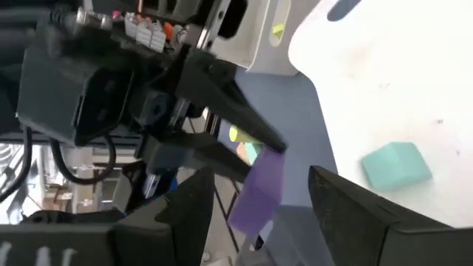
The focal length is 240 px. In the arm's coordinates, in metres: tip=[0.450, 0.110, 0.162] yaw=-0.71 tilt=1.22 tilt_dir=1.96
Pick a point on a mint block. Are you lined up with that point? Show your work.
Mint block: pixel (396, 164)
Spot straight below the gripper: (456, 166)
Gap right in the picture ~ -0.022 m
Gap up in the picture ~ 0.001 m
Picture right, in the arm's axes = (cos(yaw), sin(yaw)) = (cos(-0.71), sin(-0.71)) = (0.758, -0.652)
Picture up, in the arm's axes = (-sin(yaw), cos(yaw)) = (0.652, 0.758)
Move = gap right * picture right + gap up * picture up = -0.022 * (0.758, -0.652) + 0.001 * (0.652, 0.758) = (-0.016, 0.015) m
Goal = tip + move = (0.450, 0.110) + (-0.016, 0.015) = (0.434, 0.125) m
Distance to move = sqrt((-0.016)**2 + 0.015**2) = 0.022 m
Lined up (within 0.02 m)? 0.022 >= 0.02, so no
